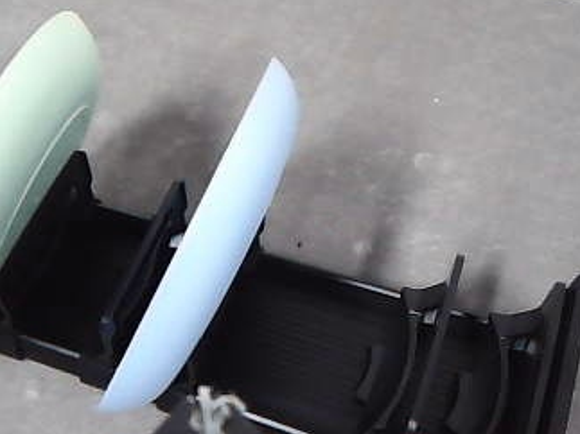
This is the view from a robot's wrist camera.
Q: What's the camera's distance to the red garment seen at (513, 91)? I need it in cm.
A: I can't find the red garment in this picture.
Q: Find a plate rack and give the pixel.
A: (343, 354)
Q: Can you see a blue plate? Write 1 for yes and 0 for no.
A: 1
